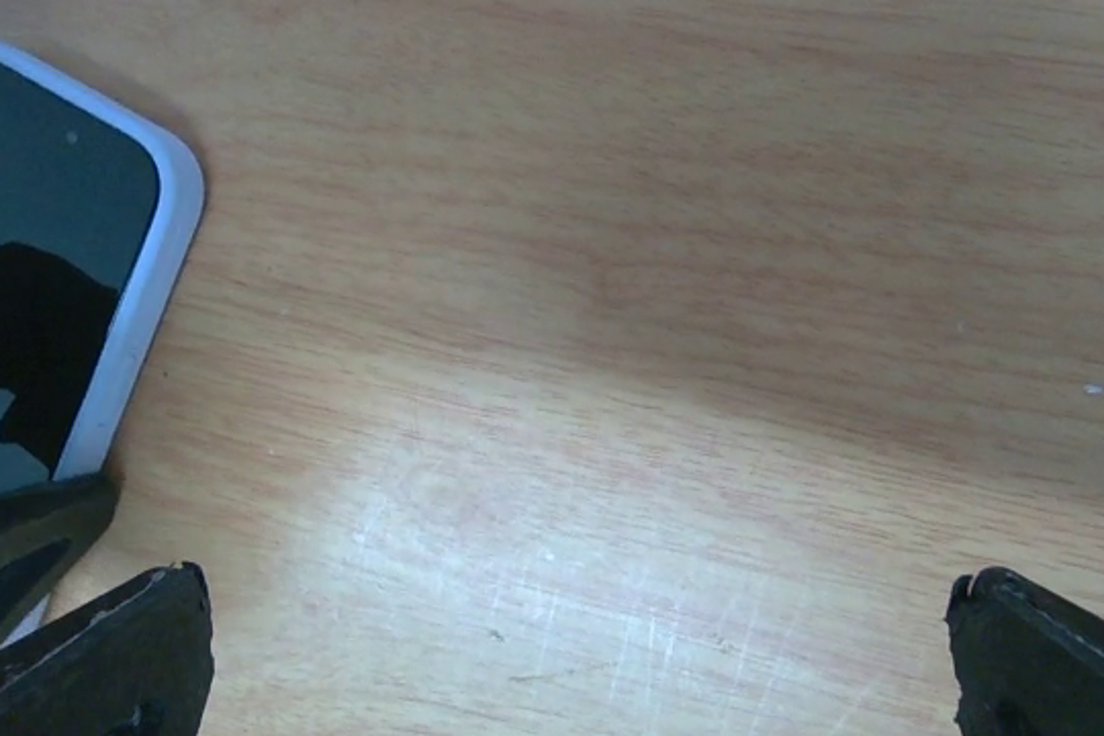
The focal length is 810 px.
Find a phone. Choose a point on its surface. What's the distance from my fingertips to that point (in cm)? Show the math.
Where the fingertips would meet: pixel (577, 612), depth ≈ 9.5 cm
Phone: pixel (62, 201), depth ≈ 17.5 cm
Ahead = object depth − fingertip depth = 17.5 − 9.5 = 8.0 cm
Right of the fingertips ≈ -11.3 cm
Down from the fingertips ≈ -6.2 cm
Total distance = √(ahead² + right² + down²) = √(8.0² + (-11.3)² + (-6.2)²) = 15.2 cm
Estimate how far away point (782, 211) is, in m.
0.150
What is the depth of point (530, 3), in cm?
15.8
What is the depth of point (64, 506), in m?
0.169
